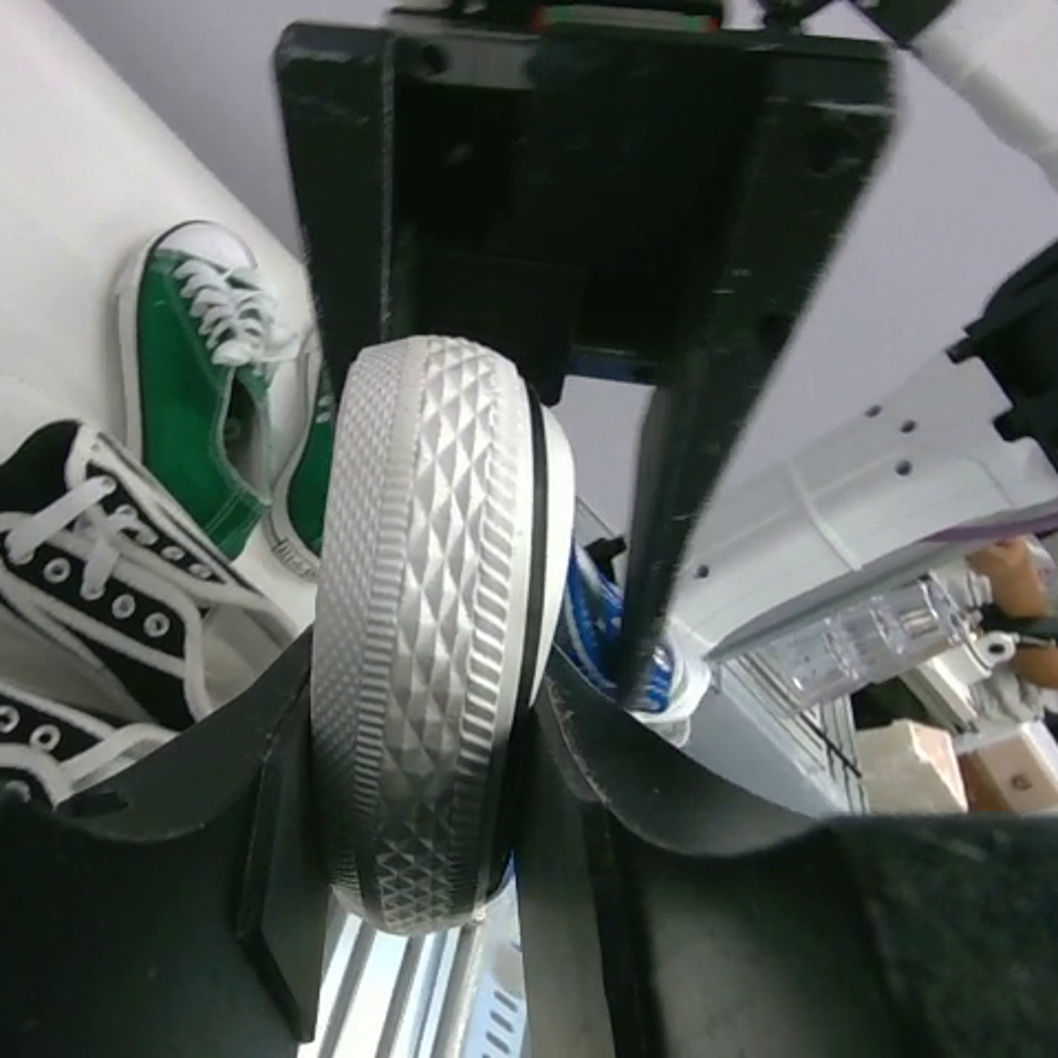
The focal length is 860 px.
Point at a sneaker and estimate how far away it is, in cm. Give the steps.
Pixel: (29, 508)
Endpoints: (12, 622), (131, 458)
Span in pixels = sqrt((131 - 12)**2 + (622 - 458)**2) = 203 px
True span ~ 8.7 cm
Distance = focal length * true span / span in pixels = 860 * 8.7 / 203 = 36.9 cm
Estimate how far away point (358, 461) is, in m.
0.102
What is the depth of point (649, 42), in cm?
14.3
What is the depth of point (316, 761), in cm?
9.5
